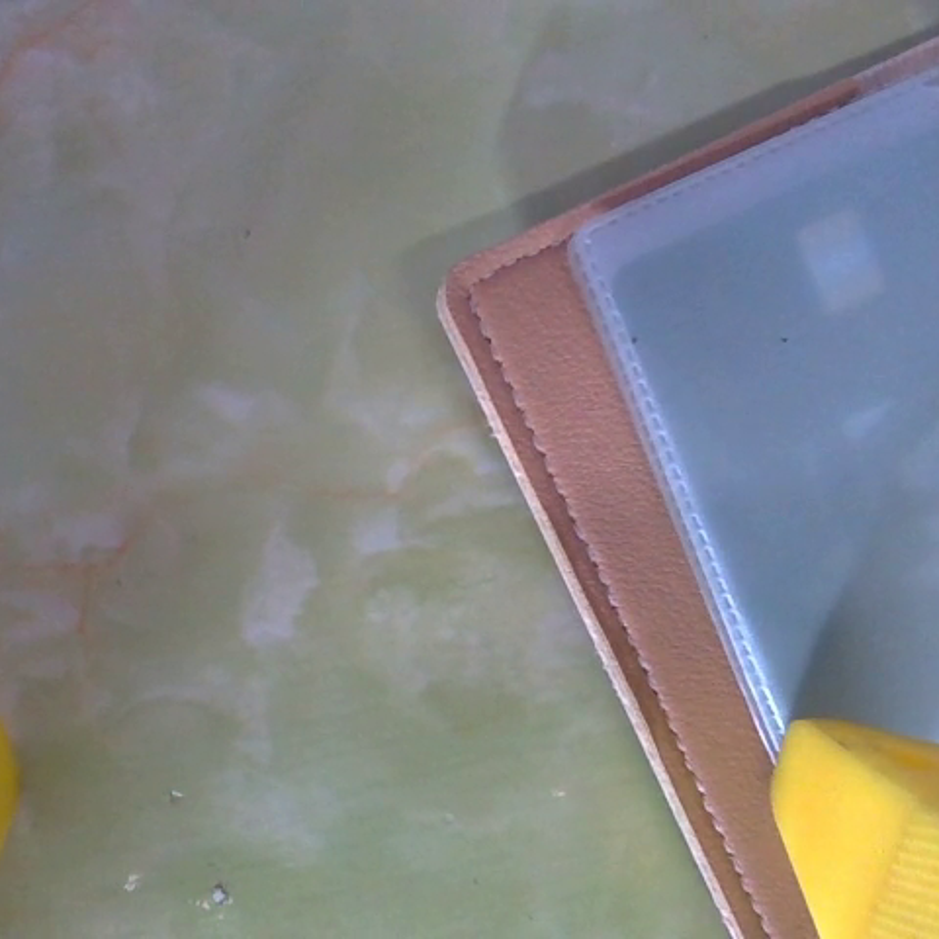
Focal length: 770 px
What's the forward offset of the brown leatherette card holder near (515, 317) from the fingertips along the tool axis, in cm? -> 2.6cm along the approach axis.
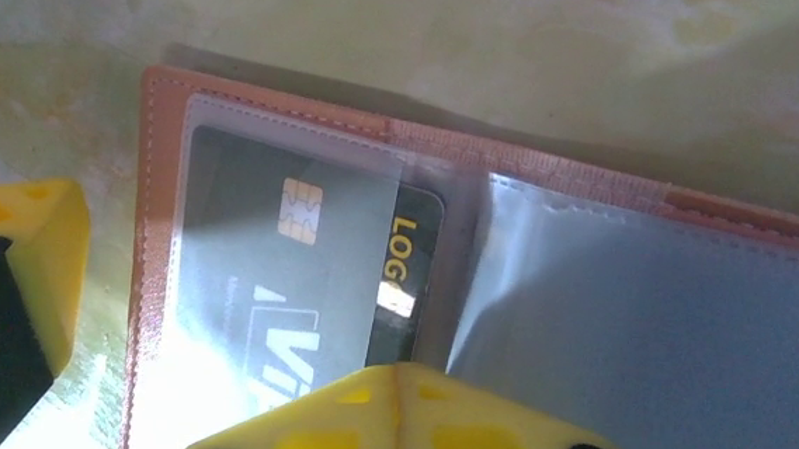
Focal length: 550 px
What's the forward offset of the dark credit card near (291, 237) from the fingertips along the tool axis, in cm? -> 2.1cm along the approach axis.
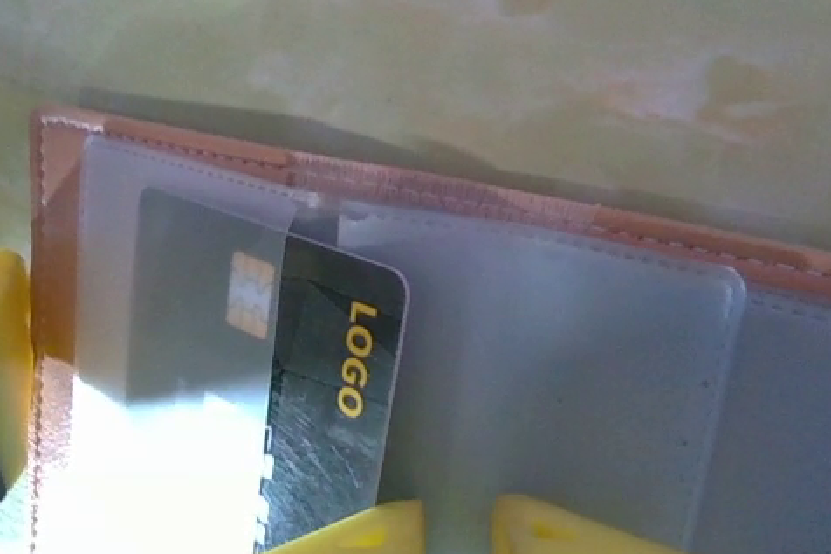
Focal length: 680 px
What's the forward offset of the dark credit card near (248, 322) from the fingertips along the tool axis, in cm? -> 2.6cm along the approach axis.
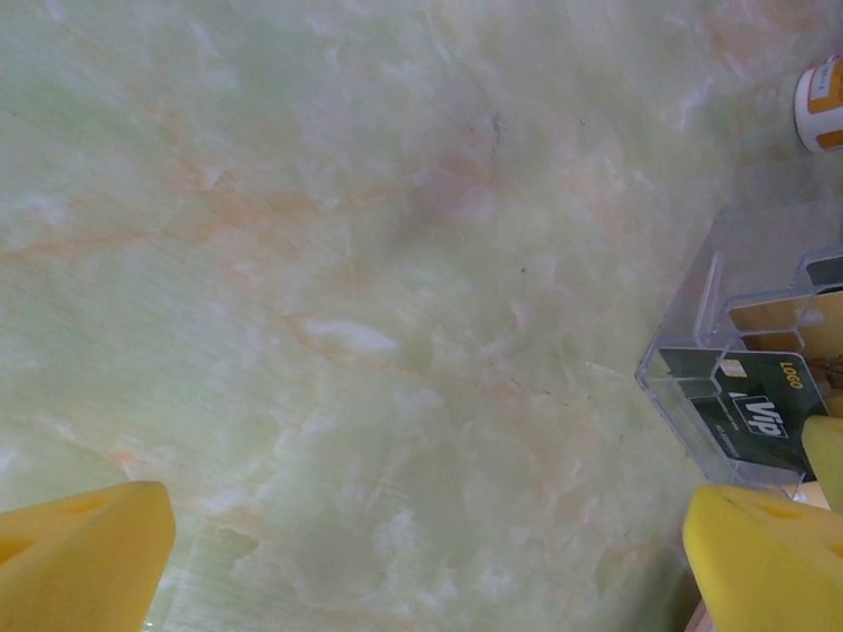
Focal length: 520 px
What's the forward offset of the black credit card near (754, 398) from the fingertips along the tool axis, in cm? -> 10.9cm along the approach axis.
